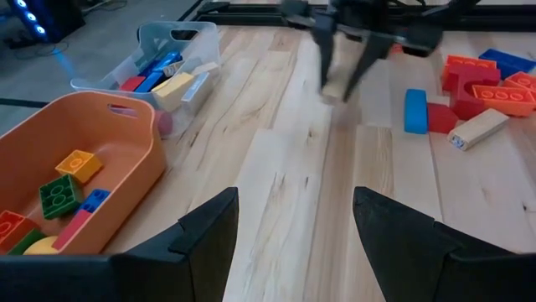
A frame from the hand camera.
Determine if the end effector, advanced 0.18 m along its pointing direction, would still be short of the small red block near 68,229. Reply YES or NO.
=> NO
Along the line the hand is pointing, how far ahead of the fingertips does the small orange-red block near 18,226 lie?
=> 0.130 m
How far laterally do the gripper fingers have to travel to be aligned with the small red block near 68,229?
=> Left by 0.207 m
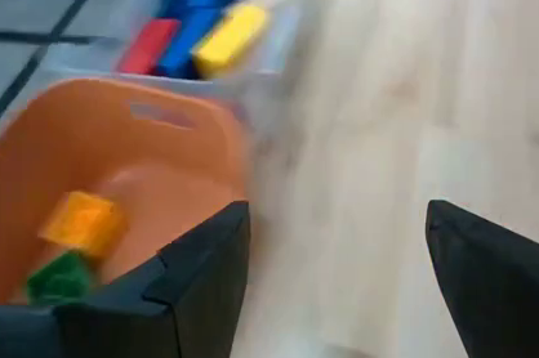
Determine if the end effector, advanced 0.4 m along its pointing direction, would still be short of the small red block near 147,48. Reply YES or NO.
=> NO
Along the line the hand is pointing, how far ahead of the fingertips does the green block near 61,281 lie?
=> 0.098 m
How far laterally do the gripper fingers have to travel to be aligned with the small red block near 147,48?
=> Left by 0.128 m
